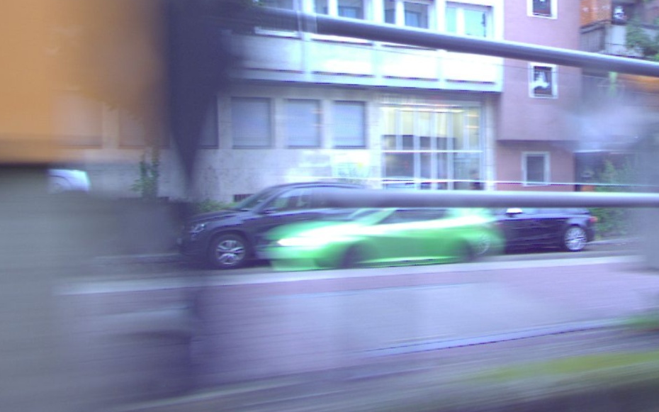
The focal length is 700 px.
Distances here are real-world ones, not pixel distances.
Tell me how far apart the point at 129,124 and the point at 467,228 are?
445 inches

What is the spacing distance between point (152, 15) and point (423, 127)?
0.73 meters

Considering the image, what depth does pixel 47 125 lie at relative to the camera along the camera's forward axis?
1.37m

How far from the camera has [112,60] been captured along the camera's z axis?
200 centimetres

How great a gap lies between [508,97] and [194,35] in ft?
75.7

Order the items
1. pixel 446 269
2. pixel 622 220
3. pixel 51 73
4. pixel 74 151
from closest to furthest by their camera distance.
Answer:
pixel 51 73
pixel 74 151
pixel 622 220
pixel 446 269

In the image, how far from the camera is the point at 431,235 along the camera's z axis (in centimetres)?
1221

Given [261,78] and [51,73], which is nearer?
[51,73]

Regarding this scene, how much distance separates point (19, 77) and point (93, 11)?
47cm

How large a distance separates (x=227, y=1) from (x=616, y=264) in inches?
64.5

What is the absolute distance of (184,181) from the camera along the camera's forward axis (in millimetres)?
1576

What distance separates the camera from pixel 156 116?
1668mm

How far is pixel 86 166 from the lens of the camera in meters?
1.59

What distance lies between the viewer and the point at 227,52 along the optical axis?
211cm

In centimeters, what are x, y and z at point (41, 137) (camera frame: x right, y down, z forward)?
(-50, -12, 138)

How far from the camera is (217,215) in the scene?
1713 millimetres

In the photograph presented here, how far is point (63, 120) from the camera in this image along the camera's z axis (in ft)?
4.58

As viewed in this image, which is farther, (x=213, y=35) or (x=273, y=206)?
(x=213, y=35)

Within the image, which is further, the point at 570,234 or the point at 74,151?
the point at 570,234

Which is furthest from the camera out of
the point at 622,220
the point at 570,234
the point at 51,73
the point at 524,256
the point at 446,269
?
the point at 570,234

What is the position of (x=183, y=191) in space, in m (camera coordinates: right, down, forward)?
(-0.32, -0.03, 1.70)

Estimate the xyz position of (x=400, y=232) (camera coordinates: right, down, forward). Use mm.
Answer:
(1257, 436, 12035)

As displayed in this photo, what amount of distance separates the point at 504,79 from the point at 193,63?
76.0ft
